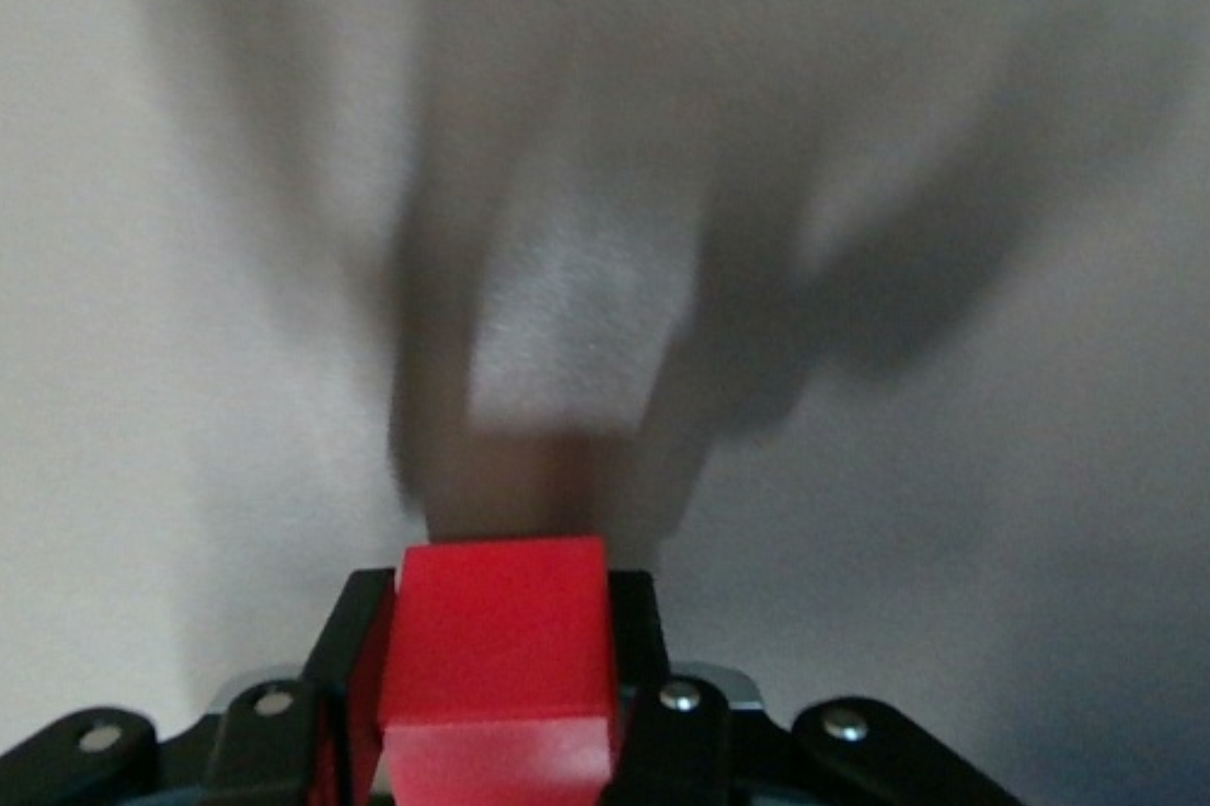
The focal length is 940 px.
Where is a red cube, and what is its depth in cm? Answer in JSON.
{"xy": [499, 691], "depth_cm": 12.9}
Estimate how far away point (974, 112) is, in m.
0.123
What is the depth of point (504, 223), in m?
0.135
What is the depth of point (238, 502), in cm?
16.5
